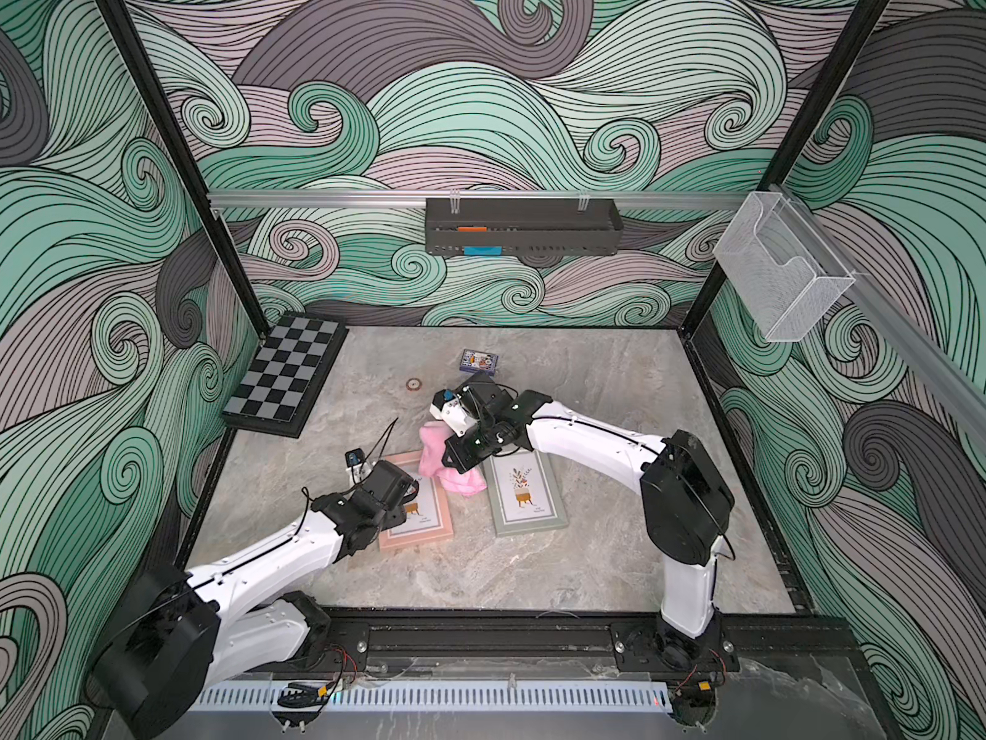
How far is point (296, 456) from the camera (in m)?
0.986
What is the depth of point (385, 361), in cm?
117.4
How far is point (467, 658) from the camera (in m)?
0.739
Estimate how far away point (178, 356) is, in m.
0.905
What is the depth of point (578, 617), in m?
0.796
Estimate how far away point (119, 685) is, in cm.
40.7
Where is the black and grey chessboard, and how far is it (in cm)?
(277, 394), 104.6 cm
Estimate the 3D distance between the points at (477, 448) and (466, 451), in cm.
2.6
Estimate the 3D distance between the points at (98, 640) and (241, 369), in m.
0.622
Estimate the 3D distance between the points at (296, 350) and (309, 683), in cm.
71.7
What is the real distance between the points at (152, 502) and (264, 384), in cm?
33.6
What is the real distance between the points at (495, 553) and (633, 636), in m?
0.261
